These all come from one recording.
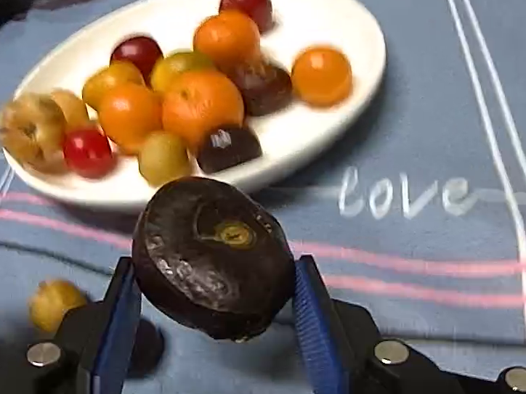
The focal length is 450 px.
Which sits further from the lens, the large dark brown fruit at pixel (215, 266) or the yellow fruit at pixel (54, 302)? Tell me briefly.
Farther: the yellow fruit
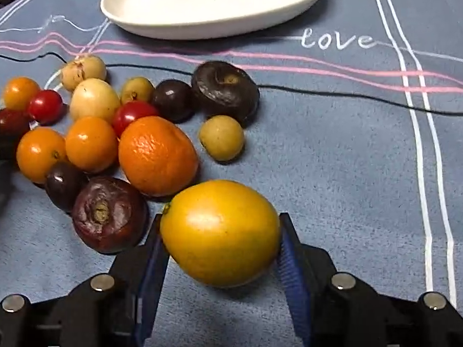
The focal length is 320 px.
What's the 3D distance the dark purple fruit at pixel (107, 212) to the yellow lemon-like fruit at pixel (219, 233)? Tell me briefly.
Estimated: 8.1 cm.
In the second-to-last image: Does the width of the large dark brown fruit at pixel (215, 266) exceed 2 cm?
yes
